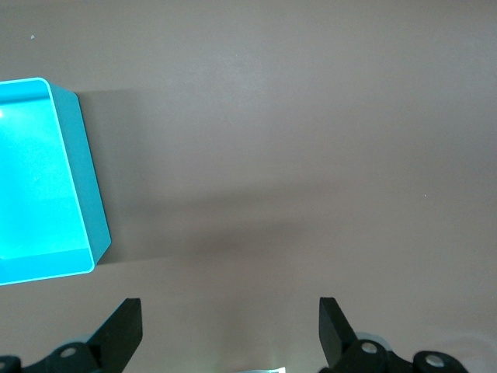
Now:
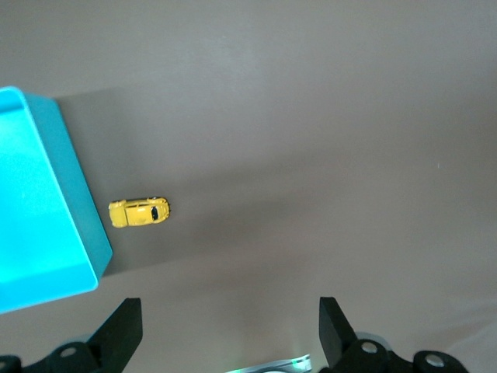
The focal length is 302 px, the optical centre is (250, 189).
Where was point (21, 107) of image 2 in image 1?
[47, 97]
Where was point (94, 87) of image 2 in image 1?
[114, 88]
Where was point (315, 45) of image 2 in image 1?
[319, 71]
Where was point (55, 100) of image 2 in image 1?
[76, 94]
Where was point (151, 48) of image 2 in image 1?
[170, 59]
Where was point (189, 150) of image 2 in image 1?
[193, 154]
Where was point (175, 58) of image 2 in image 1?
[190, 70]
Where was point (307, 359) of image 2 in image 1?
[282, 371]
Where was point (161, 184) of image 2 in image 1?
[164, 183]
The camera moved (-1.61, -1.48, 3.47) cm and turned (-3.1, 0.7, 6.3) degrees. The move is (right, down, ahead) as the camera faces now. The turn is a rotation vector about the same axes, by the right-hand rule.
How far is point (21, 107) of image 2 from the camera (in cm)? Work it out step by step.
Same point in image 1: (47, 97)
Lens distortion: small
Without the rotation = (47, 97) rotated by (3.1, -0.7, -6.3) degrees = (28, 102)
Disparity in x = 28 − 21 = 7 px, too small to triangulate
Depth ≈ 47.7 cm
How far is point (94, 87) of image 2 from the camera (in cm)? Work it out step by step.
Same point in image 1: (114, 88)
Lens distortion: small
Without the rotation = (114, 88) rotated by (3.1, -0.7, -6.3) degrees = (96, 85)
Disparity in x = 96 − 94 = 2 px, too small to triangulate
Depth ≈ 48.3 cm
